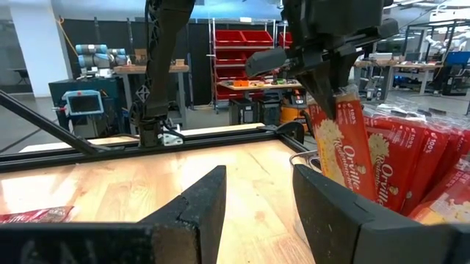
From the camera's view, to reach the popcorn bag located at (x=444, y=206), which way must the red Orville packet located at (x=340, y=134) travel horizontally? right
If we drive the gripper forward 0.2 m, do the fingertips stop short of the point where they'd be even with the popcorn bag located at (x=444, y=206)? Nope.
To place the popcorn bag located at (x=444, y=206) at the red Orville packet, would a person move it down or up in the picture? up
